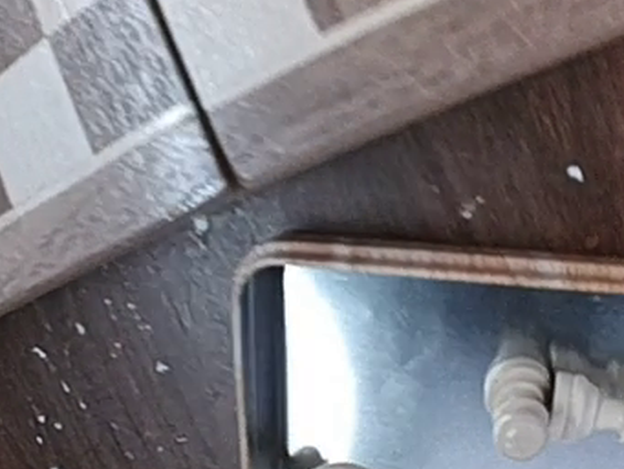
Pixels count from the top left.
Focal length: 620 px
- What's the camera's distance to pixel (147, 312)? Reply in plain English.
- 166 millimetres, roughly.
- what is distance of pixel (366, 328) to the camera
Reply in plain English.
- Close to 147 millimetres.
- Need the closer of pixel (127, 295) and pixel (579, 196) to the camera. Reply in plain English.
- The closer one is pixel (579, 196).
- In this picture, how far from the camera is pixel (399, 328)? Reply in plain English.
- Maybe 145 millimetres.
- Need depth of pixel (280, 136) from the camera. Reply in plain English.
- Close to 118 millimetres.
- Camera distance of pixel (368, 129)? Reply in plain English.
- About 113 millimetres.
